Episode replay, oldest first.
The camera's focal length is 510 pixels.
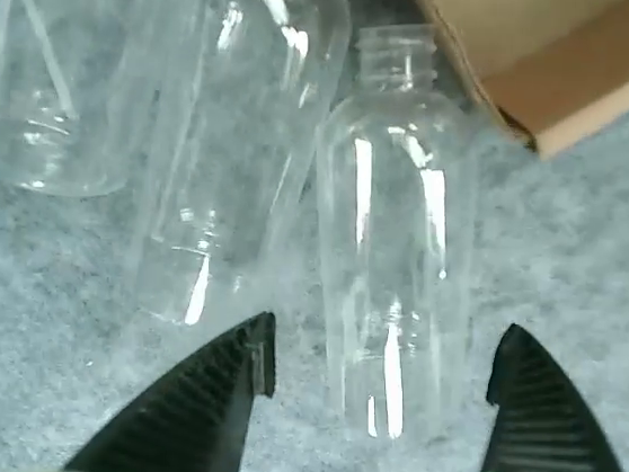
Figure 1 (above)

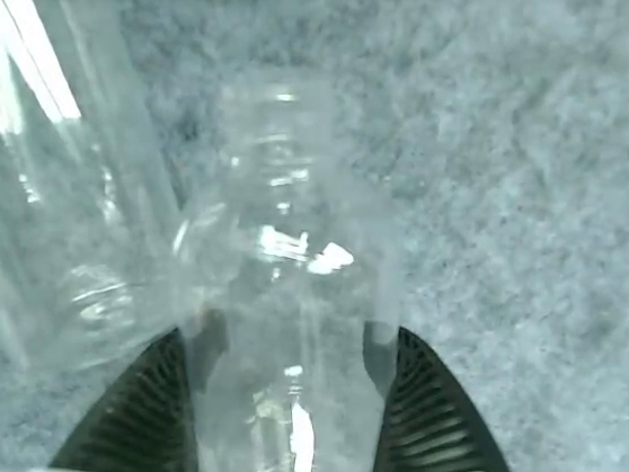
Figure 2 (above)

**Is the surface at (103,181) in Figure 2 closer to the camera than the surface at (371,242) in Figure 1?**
Yep.

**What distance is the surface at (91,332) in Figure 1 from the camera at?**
18.7 cm.

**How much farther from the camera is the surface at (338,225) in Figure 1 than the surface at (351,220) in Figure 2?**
4.8 cm.

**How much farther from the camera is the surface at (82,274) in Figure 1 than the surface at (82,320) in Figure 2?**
4.3 cm.

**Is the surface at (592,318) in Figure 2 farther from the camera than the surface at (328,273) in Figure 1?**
Nope.

